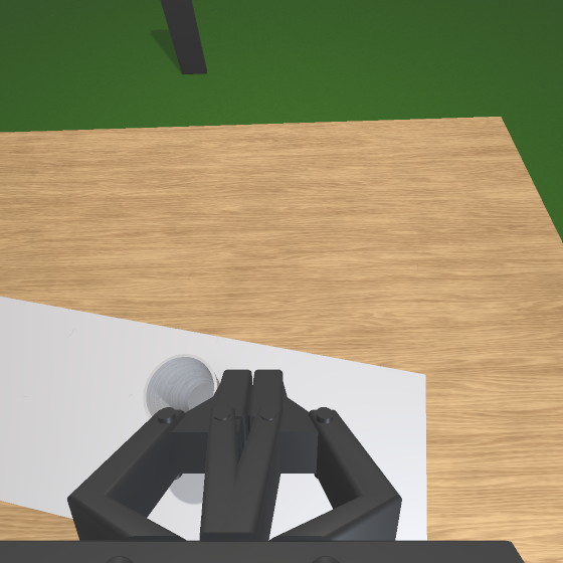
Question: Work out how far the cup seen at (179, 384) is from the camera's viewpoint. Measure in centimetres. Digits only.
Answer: 37.2

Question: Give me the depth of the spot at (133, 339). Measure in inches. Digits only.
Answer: 17.5

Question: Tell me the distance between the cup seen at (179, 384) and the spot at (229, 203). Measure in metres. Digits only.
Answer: 0.314

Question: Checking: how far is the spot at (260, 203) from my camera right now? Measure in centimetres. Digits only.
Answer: 54.6

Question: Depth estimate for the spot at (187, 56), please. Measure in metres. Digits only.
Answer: 1.992

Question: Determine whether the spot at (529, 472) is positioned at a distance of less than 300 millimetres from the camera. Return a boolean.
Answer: false

